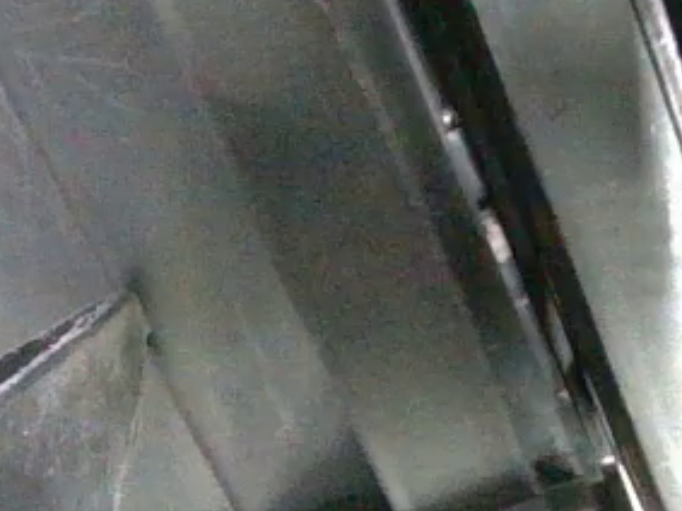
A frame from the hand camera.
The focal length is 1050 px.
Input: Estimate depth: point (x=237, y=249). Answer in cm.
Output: 14.9 centimeters
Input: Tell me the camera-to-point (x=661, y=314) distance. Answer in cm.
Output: 14.9 centimeters
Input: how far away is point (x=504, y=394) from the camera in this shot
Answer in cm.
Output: 14.7 centimeters
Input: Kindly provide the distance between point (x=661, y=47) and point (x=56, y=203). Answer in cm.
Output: 8.9 centimeters
